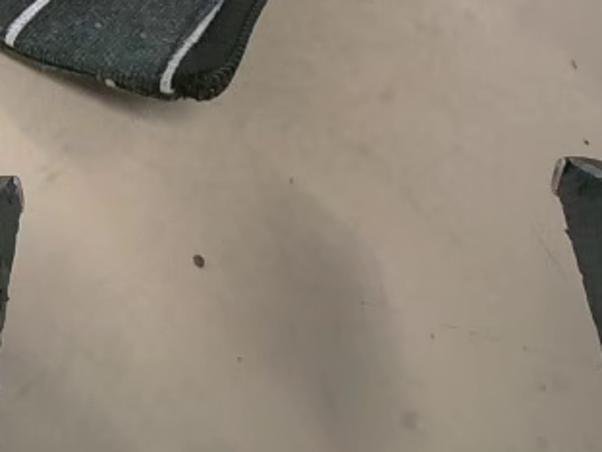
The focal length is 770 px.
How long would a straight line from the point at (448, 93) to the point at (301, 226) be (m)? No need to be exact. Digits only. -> 0.05
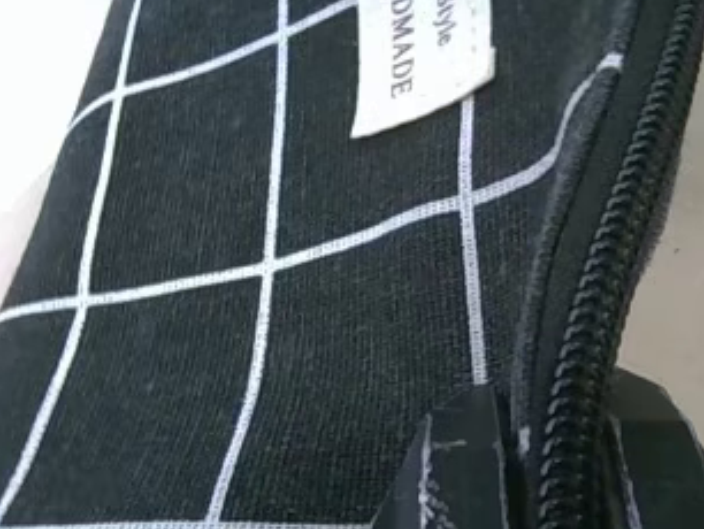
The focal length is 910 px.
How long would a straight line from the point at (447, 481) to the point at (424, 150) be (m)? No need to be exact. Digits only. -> 0.07
